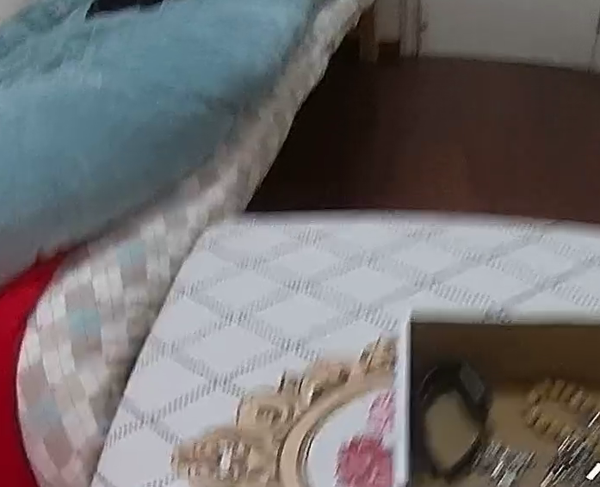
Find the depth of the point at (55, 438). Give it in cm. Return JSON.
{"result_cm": 38.1}
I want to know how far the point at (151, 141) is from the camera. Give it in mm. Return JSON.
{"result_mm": 529}
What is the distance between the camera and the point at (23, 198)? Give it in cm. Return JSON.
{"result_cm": 42.8}
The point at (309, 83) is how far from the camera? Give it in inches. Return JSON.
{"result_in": 37.6}
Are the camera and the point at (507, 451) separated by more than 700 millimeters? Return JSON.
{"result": false}
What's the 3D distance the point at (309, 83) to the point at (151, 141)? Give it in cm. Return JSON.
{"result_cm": 49.3}
